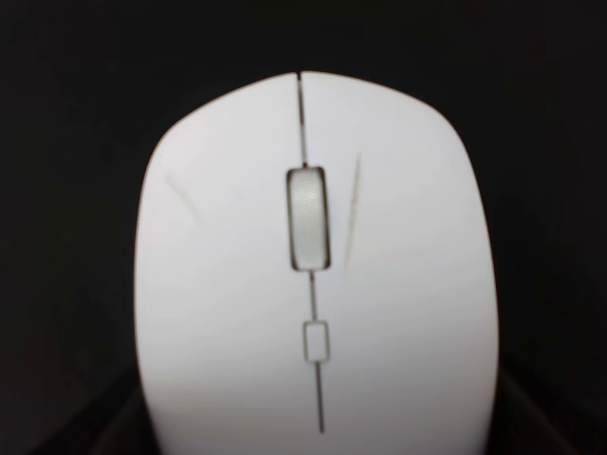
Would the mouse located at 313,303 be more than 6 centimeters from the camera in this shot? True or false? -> True
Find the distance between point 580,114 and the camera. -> 14.1 centimeters
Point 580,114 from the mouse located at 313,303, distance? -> 9.1 centimeters
